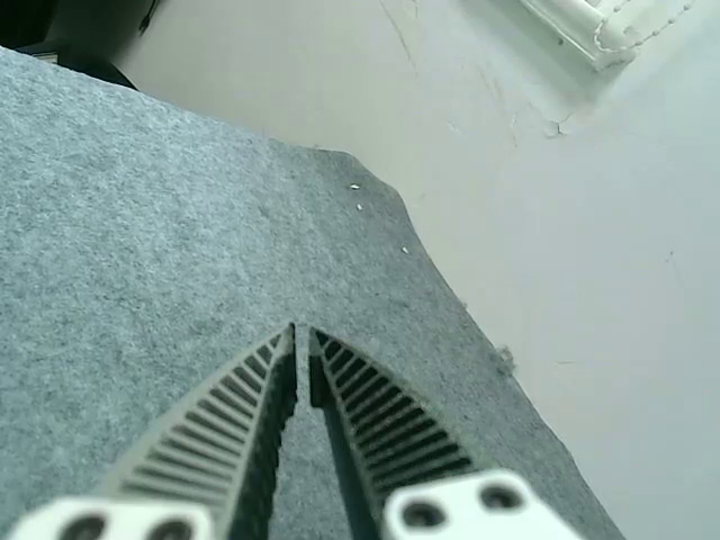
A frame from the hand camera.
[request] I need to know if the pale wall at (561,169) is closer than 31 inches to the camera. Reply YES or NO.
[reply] YES.
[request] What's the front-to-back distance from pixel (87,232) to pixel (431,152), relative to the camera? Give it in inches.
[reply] 17.9 inches.
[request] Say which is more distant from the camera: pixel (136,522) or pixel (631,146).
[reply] Pixel (631,146).
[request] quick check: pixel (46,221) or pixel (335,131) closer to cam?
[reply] Pixel (46,221).
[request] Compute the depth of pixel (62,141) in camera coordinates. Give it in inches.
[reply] 10.9 inches.
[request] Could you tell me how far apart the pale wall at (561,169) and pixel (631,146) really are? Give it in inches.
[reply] 2.9 inches.
